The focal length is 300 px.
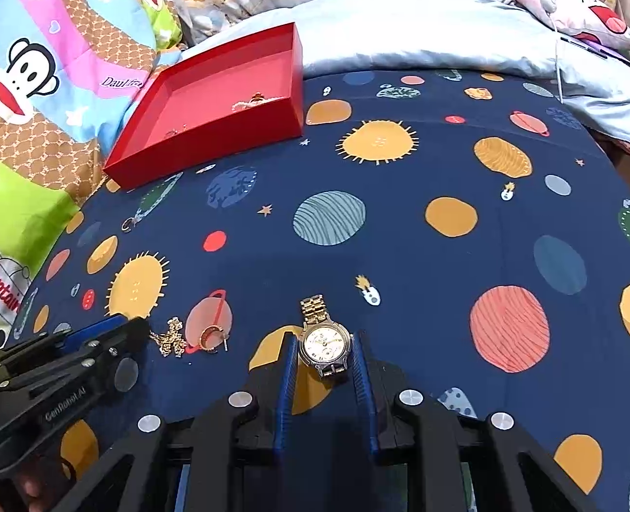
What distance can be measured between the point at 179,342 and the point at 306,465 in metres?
0.107

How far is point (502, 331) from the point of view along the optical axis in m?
0.127

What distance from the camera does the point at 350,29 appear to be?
47.5 centimetres

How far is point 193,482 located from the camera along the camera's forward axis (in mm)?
47

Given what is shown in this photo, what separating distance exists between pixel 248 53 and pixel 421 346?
0.475 metres

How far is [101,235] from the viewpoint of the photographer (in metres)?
0.277

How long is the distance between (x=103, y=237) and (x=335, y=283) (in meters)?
0.268

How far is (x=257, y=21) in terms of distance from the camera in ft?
2.643

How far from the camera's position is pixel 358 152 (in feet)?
0.790

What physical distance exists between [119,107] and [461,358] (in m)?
0.642

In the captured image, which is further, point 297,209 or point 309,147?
point 309,147

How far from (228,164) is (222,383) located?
21.1 cm

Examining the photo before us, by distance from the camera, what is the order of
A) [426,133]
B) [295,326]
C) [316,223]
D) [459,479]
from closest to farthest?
[459,479] < [295,326] < [316,223] < [426,133]

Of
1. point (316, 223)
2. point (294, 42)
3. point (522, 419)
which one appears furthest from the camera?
point (294, 42)

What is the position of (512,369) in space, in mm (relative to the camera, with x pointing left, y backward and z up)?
(-94, -114, -53)

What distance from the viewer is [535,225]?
0.159 meters

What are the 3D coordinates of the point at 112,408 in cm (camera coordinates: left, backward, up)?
(13.5, -14.8, -9.9)

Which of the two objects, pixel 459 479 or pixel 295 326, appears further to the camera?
pixel 295 326

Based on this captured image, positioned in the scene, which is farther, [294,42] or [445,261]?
[294,42]

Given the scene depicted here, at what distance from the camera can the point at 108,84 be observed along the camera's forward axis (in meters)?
0.482

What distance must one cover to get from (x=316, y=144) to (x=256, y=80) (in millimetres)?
197

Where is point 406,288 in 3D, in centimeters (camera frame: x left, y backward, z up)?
(-4.9, -15.6, -1.7)

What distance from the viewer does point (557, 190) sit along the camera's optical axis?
17.2 centimetres
